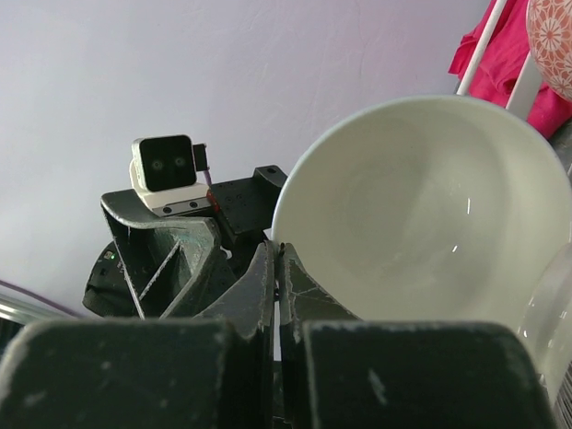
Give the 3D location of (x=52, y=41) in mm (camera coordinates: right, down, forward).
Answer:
(-407, -301, 618)

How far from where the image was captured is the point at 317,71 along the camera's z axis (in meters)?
0.641

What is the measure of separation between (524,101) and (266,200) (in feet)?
0.583

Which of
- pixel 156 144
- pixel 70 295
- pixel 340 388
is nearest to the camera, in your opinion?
pixel 340 388

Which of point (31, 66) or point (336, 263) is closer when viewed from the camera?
point (336, 263)

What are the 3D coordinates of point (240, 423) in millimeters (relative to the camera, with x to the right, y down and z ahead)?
(-6, 26, 45)

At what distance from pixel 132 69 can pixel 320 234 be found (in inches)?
24.09

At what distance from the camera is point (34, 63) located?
0.627 metres

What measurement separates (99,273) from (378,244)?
0.218 m

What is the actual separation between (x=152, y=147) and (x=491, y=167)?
0.717 ft

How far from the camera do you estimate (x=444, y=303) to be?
0.168m

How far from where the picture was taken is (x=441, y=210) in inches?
6.45

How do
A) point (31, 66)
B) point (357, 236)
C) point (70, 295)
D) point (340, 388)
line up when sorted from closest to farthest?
point (340, 388)
point (357, 236)
point (31, 66)
point (70, 295)

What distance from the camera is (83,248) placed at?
720 mm

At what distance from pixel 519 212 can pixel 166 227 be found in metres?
0.156

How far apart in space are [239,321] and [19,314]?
84.5 centimetres

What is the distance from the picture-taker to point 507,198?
0.148 meters

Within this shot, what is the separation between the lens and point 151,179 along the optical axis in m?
0.266

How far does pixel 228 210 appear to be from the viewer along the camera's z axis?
0.261 m

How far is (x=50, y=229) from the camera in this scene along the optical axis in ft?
2.323

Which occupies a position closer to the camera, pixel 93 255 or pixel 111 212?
pixel 111 212

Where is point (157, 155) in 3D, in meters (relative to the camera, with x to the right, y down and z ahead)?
(-0.096, -0.044, 0.265)

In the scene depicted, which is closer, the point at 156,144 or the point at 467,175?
the point at 467,175
